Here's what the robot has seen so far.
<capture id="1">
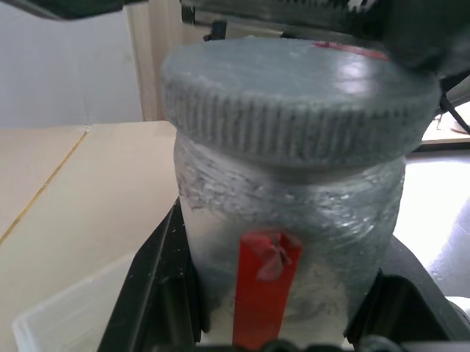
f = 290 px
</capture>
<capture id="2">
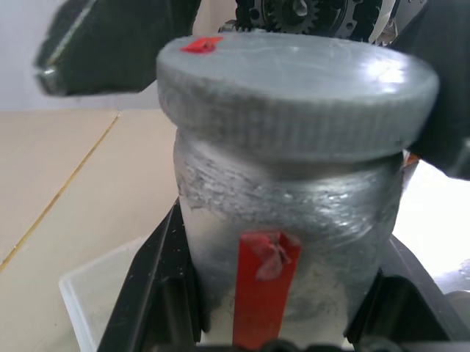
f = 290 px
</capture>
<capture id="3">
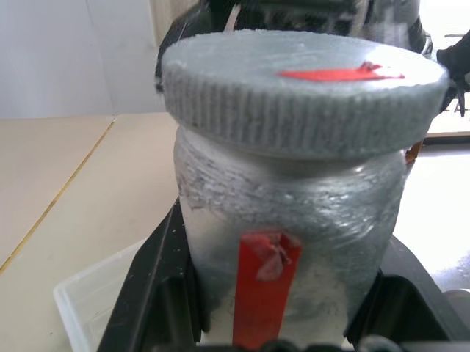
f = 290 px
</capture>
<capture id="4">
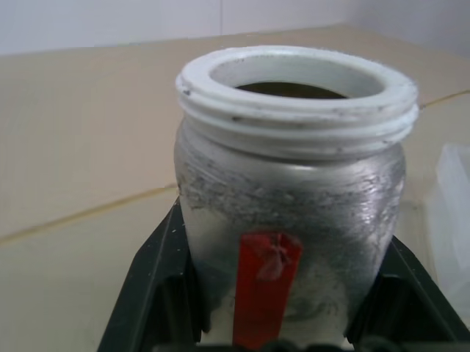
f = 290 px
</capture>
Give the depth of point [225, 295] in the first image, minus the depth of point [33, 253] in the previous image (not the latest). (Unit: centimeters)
-23.2 cm
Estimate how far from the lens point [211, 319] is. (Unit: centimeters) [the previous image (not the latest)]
6.6 cm
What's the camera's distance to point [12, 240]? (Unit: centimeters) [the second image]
30.0 cm
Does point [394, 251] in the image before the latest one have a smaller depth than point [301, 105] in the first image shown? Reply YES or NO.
NO
